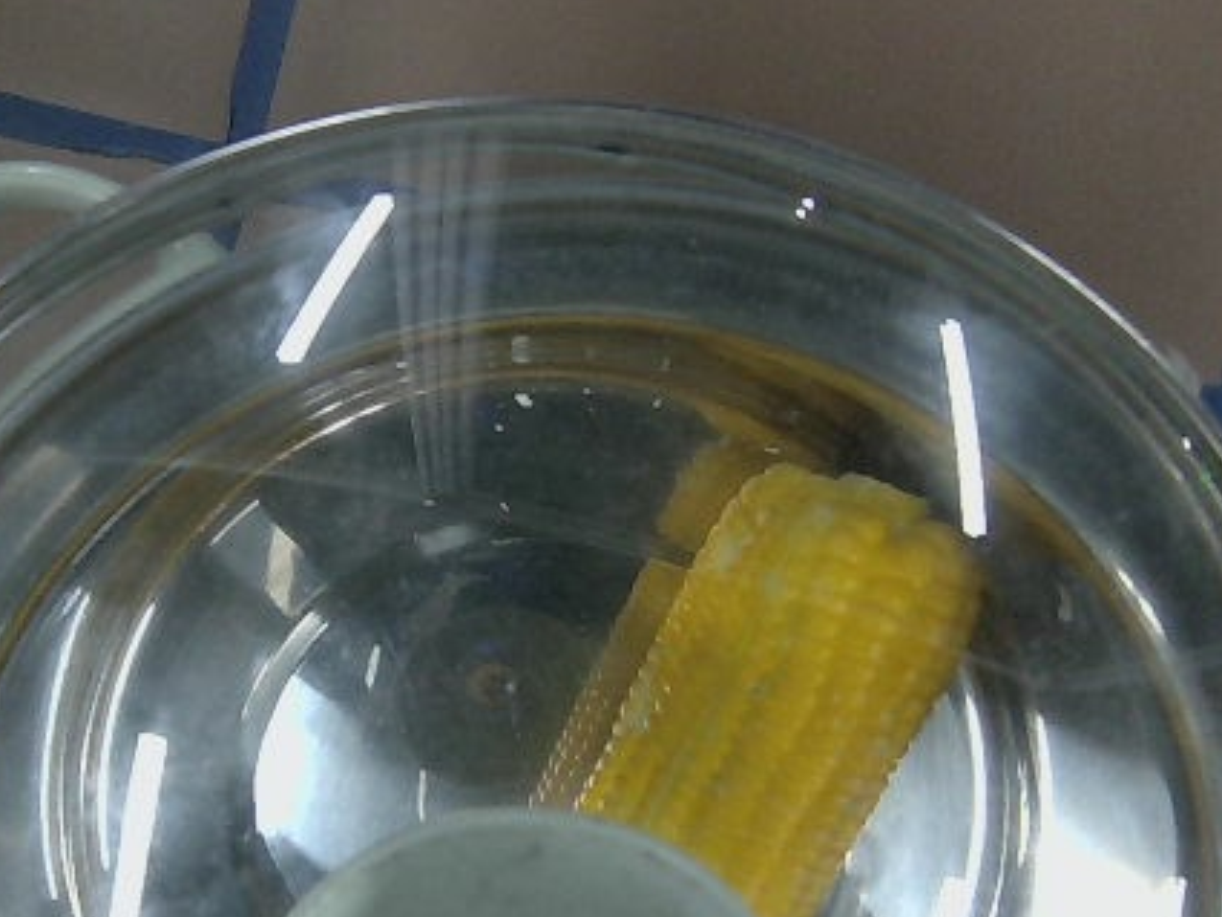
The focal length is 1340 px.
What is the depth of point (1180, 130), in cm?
30.3
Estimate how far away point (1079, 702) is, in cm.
23.7
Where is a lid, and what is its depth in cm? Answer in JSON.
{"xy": [251, 587], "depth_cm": 27.5}
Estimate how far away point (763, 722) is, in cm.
23.7
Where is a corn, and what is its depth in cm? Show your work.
Location: (806, 648)
Edge pixels: (666, 620), (901, 754)
Size in the image = √((901 - 666)² + (754 - 620)²) = 271 px
Real size ≈ 4.8 cm
Distance from the camera = focal length × real size / size in the image = 1340 × 4.8 / 271 = 23.7 cm
